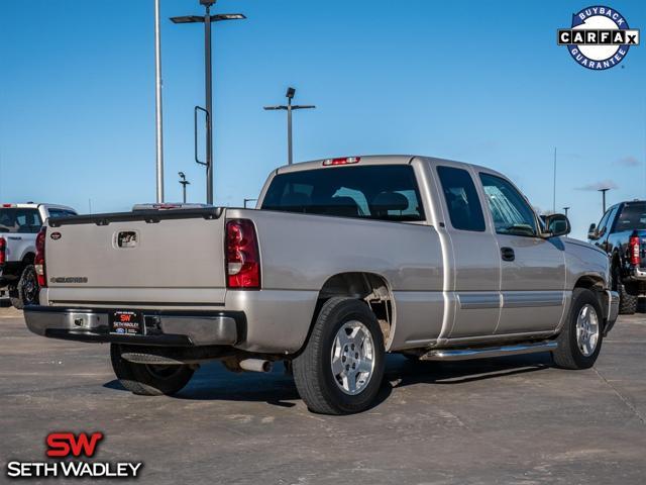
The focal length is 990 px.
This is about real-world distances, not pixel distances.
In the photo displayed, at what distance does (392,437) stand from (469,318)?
214cm

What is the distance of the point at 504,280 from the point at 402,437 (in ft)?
8.98

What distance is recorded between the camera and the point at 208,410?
277 inches

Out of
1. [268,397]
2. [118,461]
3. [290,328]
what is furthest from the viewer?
[268,397]

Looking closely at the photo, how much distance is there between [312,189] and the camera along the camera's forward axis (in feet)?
27.7

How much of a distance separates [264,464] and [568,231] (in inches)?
191

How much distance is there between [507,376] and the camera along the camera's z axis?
8.94 meters

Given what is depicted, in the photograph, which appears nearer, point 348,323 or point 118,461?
point 118,461

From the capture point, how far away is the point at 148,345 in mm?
6477

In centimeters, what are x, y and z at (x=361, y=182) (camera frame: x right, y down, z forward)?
(32, -50, 821)

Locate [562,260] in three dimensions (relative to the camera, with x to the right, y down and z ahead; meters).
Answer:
(2.25, 0.17, 9.30)

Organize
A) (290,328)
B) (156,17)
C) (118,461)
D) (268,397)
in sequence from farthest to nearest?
(156,17) → (268,397) → (290,328) → (118,461)

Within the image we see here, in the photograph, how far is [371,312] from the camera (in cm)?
708

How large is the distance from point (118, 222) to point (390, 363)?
4.21 m

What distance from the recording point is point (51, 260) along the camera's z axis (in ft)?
23.4

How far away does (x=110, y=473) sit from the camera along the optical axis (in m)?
5.13

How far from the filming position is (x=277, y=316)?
20.5ft

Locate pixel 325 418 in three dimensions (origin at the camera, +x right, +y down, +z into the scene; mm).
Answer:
(17, 1191, 6688)

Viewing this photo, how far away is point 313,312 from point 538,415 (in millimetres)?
1721

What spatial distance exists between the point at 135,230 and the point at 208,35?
13.7 meters

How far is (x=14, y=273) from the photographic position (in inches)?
706

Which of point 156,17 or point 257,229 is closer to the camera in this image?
point 257,229
